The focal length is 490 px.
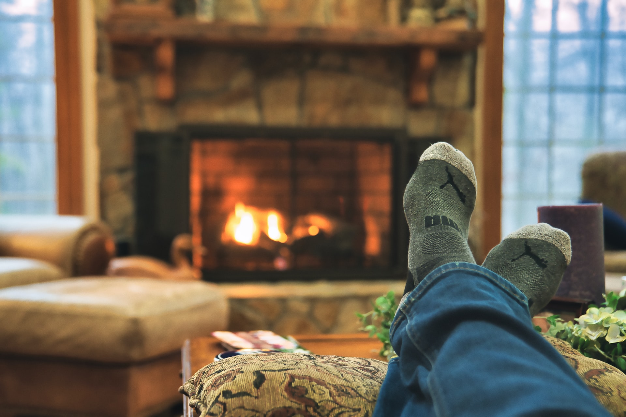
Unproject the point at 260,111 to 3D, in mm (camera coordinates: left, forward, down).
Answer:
(233, 2172, -432)

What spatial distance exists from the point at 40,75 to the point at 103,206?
74 cm

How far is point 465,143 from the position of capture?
2273mm

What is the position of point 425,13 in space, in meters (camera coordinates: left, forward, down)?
(-0.49, 2.11, -0.84)

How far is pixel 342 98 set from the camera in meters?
2.21

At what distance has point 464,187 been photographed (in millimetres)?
770

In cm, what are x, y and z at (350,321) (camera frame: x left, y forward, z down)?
(-16, 210, 48)

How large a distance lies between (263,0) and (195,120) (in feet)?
2.03

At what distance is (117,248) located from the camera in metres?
2.06

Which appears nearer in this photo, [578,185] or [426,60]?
[426,60]

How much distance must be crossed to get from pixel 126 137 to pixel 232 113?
1.53ft

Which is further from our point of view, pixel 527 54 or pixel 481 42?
pixel 527 54

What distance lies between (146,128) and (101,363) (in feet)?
4.08

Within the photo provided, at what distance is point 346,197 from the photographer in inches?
89.0

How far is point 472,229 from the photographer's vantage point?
2291 mm

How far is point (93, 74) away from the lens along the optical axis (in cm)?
212

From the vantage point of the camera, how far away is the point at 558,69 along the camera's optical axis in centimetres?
246

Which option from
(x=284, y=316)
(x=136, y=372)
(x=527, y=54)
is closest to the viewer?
(x=136, y=372)

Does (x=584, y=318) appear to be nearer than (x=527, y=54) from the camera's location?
Yes

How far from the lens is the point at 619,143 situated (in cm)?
250

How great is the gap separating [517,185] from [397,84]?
2.70 ft

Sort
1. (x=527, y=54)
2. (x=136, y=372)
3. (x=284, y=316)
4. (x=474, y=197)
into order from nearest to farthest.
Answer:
(x=474, y=197) < (x=136, y=372) < (x=284, y=316) < (x=527, y=54)

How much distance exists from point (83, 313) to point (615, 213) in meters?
1.63
